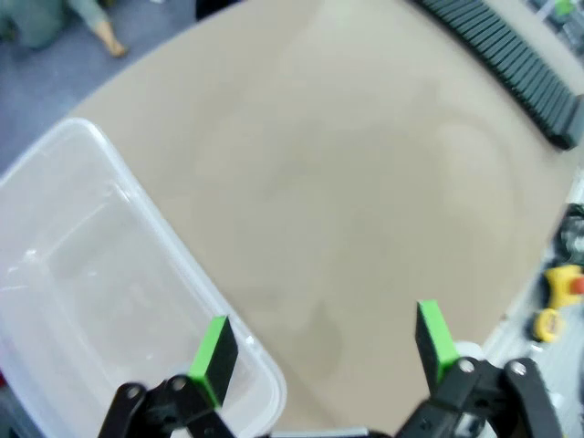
What depth would a depth sensor at the camera report for the point at (167,322)?
A: 12.7 inches
B: 75.5 inches
C: 23.0 inches
D: 41.7 inches
A: 12.7 inches
Which is nearer to us in this shot, the point at (109,373) or the point at (211,397)?
A: the point at (211,397)
B: the point at (109,373)
A: the point at (211,397)
I want to know how far the point at (225,45) is from the camera.
A: 16.3 inches
B: 31.5 inches
A: 16.3 inches
how far the point at (109,373) from the point at (43,114)
A: 143.8 inches
B: 67.9 inches
C: 304.5 inches
B: 67.9 inches
distance the point at (167,322) and the point at (211,397)
A: 9.7 inches
B: 20.7 inches
A: 9.7 inches
How far away from the viewer does the point at (43,114) sit?
A: 197.8 inches
B: 102.6 inches
C: 381.7 inches
D: 53.2 inches
D: 53.2 inches
